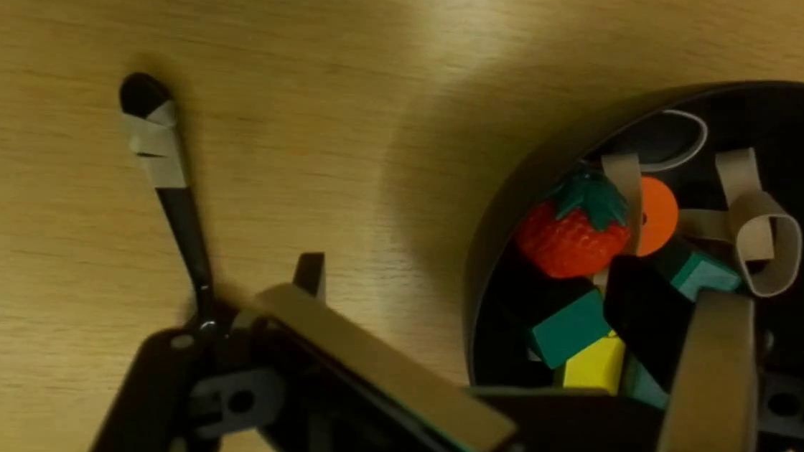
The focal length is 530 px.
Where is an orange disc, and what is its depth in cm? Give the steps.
Location: (660, 217)
Edge pixels: (657, 250), (661, 181)
Size in pixels = √((661 − 657)² + (250 − 181)²) = 69 px
Actual size ≈ 3.1 cm
Depth = focal length × actual size / size in pixels = 530 × 3.1 / 69 = 23.8 cm
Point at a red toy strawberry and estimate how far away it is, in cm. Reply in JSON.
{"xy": [575, 243], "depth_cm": 19.9}
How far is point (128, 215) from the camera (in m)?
0.217
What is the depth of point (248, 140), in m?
0.212
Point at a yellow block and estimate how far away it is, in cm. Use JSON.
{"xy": [594, 364], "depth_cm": 24.5}
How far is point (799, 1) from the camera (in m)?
0.218
